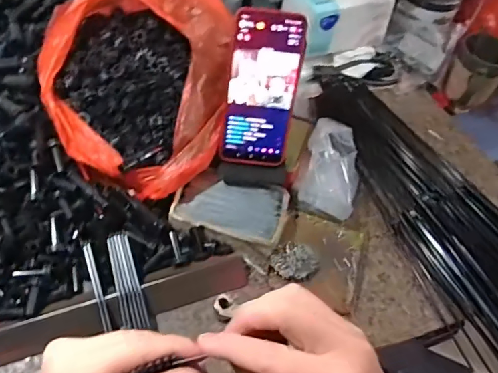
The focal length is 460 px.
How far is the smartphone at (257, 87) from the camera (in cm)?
51.0
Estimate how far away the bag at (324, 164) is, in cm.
58.2
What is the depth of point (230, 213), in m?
0.535
